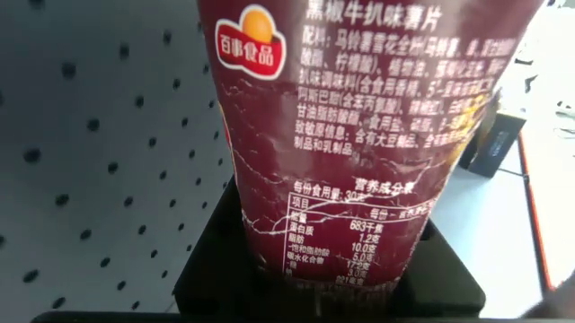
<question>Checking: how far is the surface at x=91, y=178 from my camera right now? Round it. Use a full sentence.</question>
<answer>Along the camera's viewing axis, the surface at x=91, y=178 is 13 cm out.</answer>
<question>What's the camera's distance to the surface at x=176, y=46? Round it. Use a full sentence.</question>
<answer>The surface at x=176, y=46 lies at roughly 15 cm from the camera.</answer>
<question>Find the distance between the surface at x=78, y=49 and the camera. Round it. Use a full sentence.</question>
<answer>The estimated depth of the surface at x=78, y=49 from the camera is 11 cm.</answer>
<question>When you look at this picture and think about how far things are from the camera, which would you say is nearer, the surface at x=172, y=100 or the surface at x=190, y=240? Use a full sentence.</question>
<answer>Of the surface at x=172, y=100 and the surface at x=190, y=240, the shallower in depth is the surface at x=172, y=100.</answer>
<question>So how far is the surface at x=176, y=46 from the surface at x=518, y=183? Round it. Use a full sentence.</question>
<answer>The segment joining the surface at x=176, y=46 and the surface at x=518, y=183 has a length of 52 cm.</answer>
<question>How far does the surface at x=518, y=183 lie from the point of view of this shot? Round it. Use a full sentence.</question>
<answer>The camera sees the surface at x=518, y=183 at a depth of 45 cm.</answer>
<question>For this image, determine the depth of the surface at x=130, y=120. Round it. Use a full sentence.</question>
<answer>Along the camera's viewing axis, the surface at x=130, y=120 is 14 cm out.</answer>
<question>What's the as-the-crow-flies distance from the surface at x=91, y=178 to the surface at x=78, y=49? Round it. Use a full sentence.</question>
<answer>From the surface at x=91, y=178 to the surface at x=78, y=49 it is 6 cm.</answer>
